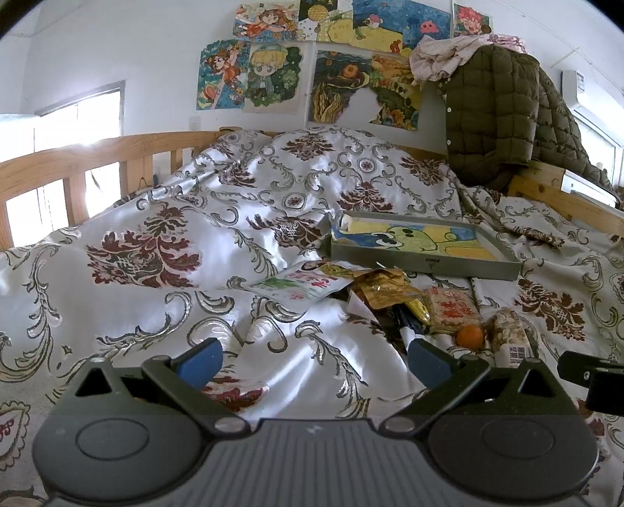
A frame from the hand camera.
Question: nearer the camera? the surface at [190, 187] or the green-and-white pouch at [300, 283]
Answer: The green-and-white pouch at [300, 283].

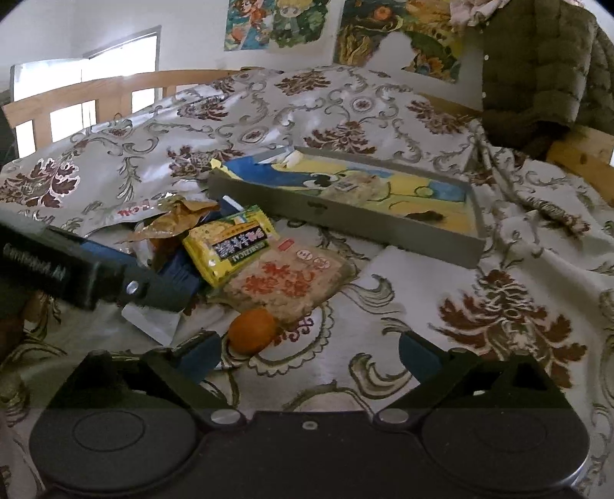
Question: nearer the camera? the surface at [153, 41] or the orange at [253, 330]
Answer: The orange at [253, 330].

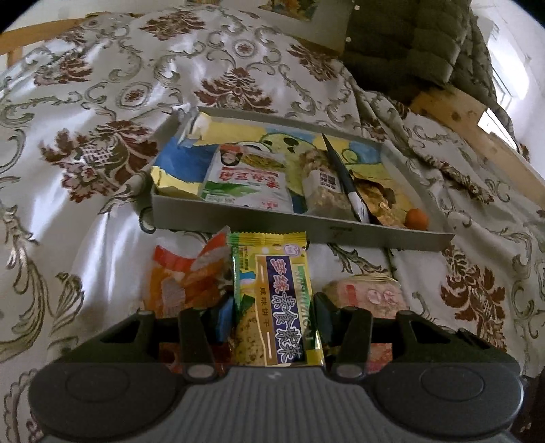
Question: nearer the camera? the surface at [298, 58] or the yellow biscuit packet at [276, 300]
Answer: The yellow biscuit packet at [276, 300].

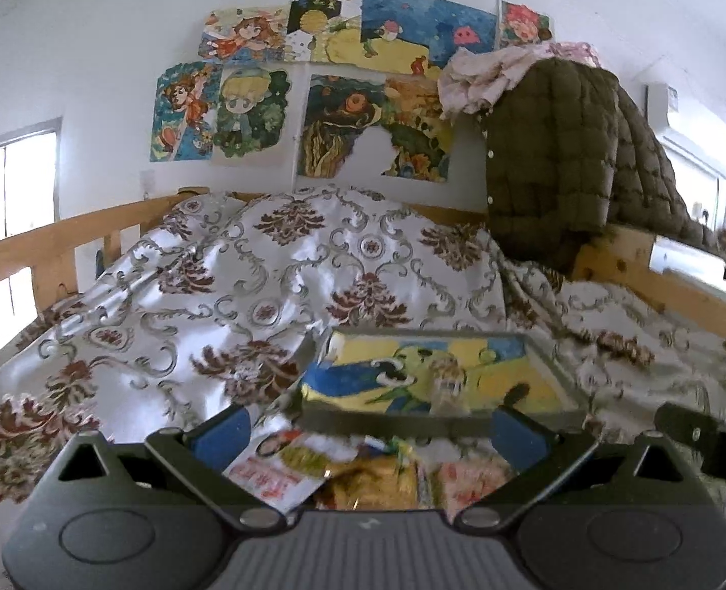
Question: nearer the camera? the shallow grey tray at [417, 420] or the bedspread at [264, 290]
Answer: The shallow grey tray.

